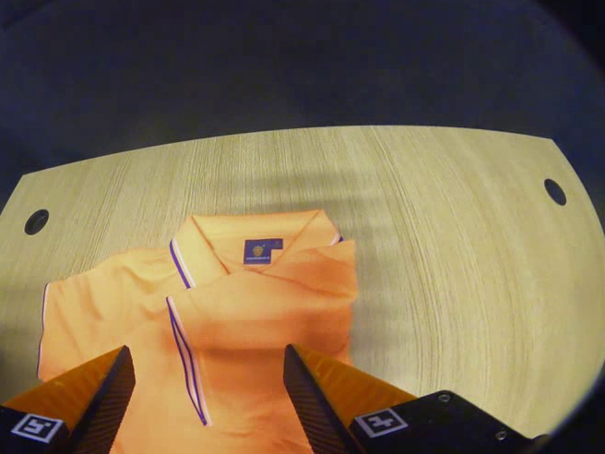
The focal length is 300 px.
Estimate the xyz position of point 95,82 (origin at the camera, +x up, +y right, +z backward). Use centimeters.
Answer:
(21.4, -23.7, -26.1)

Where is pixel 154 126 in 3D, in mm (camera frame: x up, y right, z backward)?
(168, -202, -365)

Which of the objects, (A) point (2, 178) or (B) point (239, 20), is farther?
(A) point (2, 178)

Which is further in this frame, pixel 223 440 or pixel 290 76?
pixel 290 76

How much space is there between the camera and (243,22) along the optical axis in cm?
23.4

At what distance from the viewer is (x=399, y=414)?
0.08 metres

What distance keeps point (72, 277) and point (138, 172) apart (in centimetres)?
20.0

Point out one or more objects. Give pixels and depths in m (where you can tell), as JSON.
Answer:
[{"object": "black cloth wall", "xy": [198, 58], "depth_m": 0.270}, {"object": "wooden table", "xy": [465, 261]}, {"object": "orange polo shirt", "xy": [244, 326], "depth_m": 0.239}]

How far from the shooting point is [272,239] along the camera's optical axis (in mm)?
306

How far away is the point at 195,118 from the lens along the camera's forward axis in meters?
0.36

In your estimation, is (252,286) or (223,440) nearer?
(223,440)

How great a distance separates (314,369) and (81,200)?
0.42 metres

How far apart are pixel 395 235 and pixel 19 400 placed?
0.33 meters

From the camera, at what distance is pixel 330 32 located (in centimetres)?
25.7

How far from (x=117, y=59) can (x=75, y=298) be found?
32.9 cm

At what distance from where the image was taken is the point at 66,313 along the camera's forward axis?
0.788ft

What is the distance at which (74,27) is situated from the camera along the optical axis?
0.576 feet

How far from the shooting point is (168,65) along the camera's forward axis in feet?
0.89
